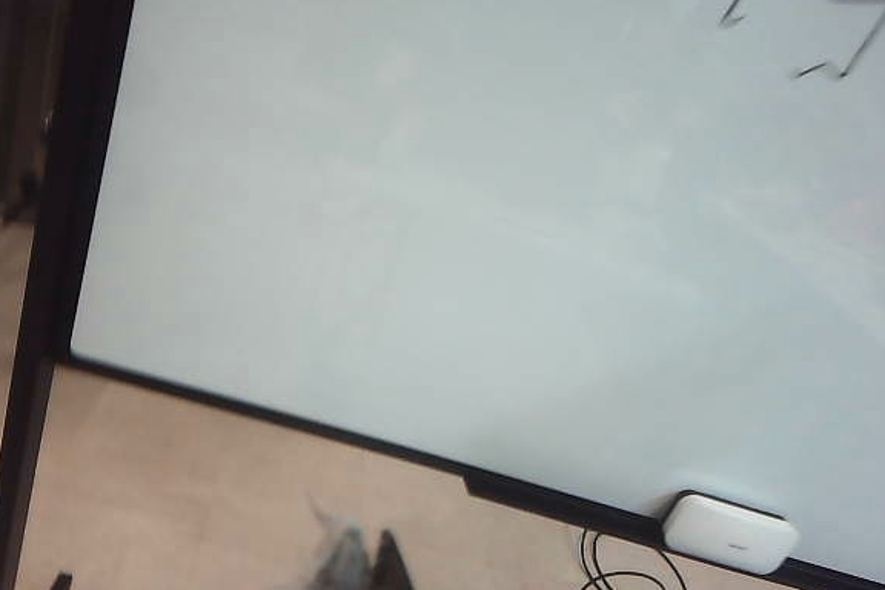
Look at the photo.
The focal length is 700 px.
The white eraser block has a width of 60 mm.
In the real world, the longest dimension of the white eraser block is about 126 mm.
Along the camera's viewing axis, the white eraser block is 673 mm out.
